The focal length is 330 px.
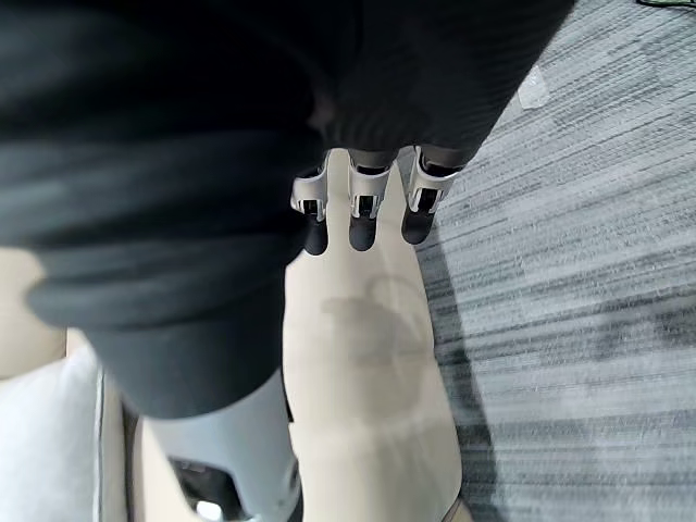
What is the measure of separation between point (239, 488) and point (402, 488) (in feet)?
1.381

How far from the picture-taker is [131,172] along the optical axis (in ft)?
0.144

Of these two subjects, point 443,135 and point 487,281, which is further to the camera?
point 487,281

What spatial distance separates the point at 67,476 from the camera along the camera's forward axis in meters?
0.391

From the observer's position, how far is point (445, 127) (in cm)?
8.1

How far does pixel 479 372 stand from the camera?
52.6 centimetres

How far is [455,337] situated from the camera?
21.46 inches

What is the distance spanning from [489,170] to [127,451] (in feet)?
2.200

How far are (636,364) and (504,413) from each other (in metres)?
0.184

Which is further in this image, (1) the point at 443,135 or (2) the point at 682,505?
(2) the point at 682,505

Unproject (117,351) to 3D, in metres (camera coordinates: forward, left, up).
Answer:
(0.060, 0.041, -0.014)

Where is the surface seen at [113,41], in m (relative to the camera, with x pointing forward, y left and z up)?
(0.037, 0.026, 0.027)

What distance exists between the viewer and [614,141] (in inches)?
17.57

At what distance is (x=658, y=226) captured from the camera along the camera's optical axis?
16.43 inches

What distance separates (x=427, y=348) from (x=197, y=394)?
553 mm

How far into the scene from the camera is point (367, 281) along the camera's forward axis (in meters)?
0.484

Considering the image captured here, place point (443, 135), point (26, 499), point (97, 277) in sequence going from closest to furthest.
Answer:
point (97, 277), point (443, 135), point (26, 499)

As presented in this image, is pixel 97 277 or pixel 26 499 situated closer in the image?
pixel 97 277

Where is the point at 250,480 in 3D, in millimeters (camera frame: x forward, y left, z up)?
(77, 21, -48)

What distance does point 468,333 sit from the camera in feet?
1.750

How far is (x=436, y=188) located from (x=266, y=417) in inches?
4.12

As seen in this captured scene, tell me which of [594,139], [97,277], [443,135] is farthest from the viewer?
[594,139]

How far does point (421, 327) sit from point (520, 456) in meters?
0.234
